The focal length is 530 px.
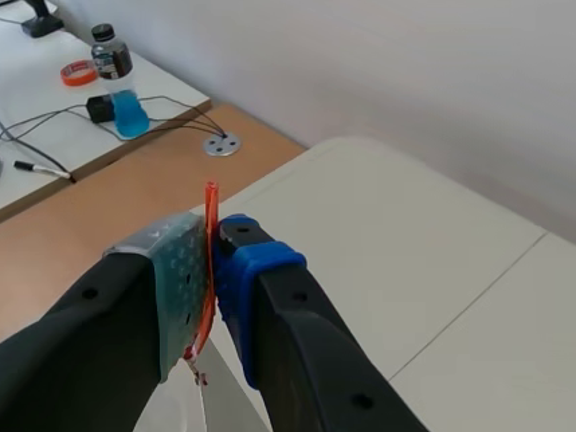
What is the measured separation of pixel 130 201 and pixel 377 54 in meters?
0.50

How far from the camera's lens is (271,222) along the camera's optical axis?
0.57 m

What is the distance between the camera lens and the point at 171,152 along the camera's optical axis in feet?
3.42

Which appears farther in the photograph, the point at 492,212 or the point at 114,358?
the point at 492,212

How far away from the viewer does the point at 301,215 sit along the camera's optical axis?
1.891ft

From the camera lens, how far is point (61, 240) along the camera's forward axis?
34.88 inches

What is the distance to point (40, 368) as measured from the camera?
0.07 metres

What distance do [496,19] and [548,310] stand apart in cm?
33.1

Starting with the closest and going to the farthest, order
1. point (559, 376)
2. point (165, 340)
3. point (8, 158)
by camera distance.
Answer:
1. point (165, 340)
2. point (559, 376)
3. point (8, 158)

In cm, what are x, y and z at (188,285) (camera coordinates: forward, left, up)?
(11.8, 2.3, -1.6)

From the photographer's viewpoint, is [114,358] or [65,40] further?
[65,40]

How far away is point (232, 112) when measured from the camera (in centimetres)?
112.2

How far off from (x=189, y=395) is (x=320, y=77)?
23.76 inches

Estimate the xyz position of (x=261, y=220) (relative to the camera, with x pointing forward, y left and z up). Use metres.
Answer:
(0.573, 0.030, -0.005)

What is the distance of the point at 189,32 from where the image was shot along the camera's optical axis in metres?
1.11

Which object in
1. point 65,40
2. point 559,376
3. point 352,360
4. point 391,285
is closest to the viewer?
point 352,360

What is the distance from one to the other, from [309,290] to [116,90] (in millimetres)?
1041

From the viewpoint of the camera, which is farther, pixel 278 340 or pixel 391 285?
pixel 391 285

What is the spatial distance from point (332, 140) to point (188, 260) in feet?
1.84

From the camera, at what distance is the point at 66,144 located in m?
1.07

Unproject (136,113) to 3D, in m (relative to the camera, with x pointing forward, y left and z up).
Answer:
(1.066, 0.312, 0.211)

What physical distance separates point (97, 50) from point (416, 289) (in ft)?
2.46

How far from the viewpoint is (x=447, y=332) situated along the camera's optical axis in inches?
18.20
